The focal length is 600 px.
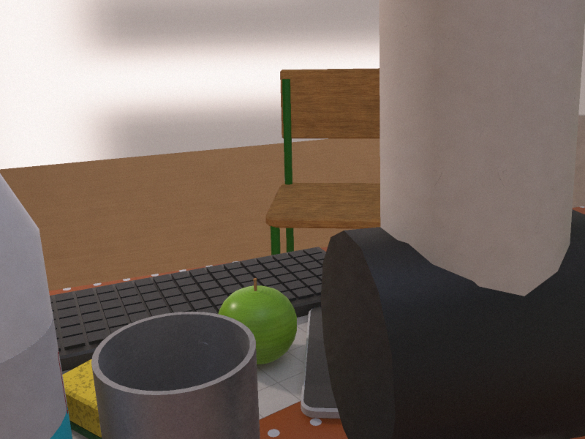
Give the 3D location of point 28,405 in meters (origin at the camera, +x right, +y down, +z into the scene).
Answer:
(-0.099, 0.069, 0.225)

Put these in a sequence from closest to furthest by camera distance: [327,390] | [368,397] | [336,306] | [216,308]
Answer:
[368,397]
[336,306]
[327,390]
[216,308]

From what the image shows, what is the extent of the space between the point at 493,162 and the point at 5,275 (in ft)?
0.580

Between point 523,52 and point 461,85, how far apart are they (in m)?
0.023

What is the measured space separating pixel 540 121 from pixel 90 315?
0.438 m

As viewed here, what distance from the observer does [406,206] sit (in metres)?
0.239

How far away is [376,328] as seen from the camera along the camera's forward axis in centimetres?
22.8

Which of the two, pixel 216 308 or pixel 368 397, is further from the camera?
pixel 216 308

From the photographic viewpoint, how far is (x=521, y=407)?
228 millimetres

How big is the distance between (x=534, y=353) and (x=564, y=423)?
38 mm

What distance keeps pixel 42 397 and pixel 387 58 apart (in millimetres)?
188

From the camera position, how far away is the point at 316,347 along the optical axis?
1.623 ft

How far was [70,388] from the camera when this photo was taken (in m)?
0.407

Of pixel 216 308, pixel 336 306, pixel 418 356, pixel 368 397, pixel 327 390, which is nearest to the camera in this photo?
pixel 418 356

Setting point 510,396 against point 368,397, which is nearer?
point 510,396

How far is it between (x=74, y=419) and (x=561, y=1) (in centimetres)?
37.6

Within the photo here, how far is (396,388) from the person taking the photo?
8.44 inches

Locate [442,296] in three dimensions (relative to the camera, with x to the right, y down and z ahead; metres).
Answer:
(0.056, 0.029, 0.224)

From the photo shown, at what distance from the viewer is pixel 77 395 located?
0.399 meters

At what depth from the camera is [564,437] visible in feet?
0.842

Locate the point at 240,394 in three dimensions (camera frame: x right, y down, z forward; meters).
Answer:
(-0.024, 0.082, 0.282)

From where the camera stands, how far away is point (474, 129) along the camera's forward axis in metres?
0.216
